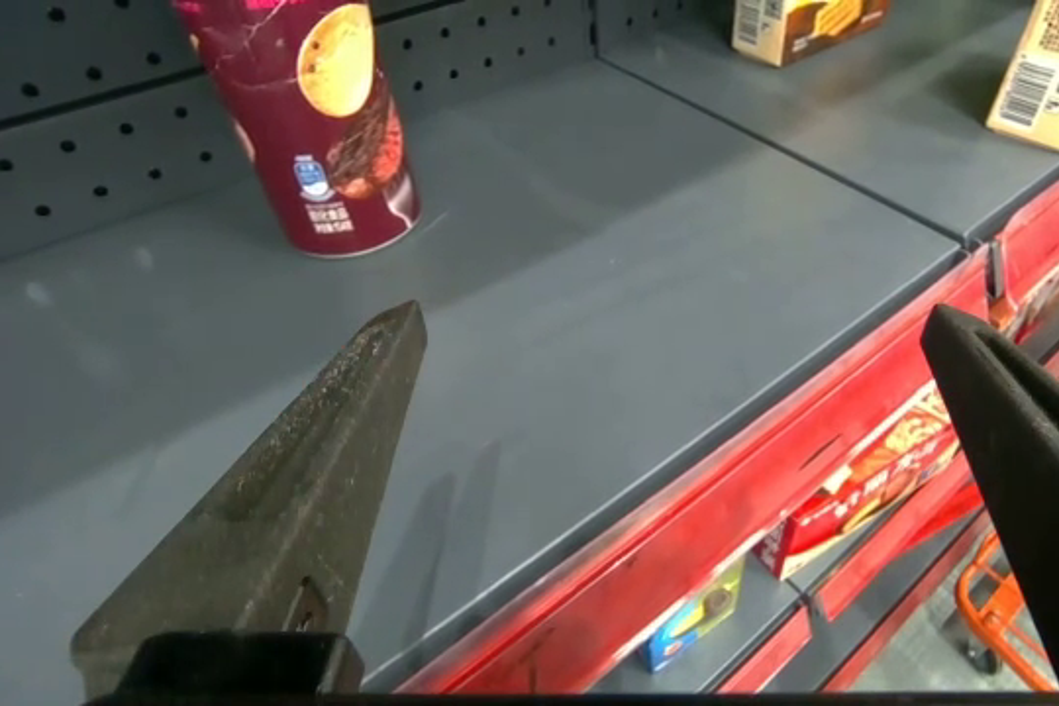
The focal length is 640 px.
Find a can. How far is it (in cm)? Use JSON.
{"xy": [285, 50], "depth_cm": 24.4}
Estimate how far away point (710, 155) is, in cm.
37.7
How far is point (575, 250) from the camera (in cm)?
32.2
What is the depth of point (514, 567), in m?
0.215
